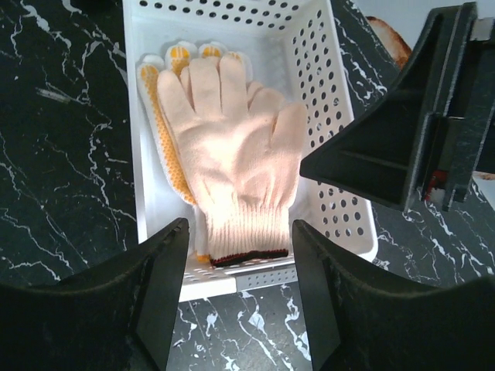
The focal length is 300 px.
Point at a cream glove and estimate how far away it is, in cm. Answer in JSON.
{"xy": [240, 152], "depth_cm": 30.0}
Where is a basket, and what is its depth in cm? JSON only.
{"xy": [288, 38], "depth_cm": 38.0}
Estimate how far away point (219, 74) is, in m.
0.312
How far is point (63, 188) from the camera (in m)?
0.265
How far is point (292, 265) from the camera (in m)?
0.249
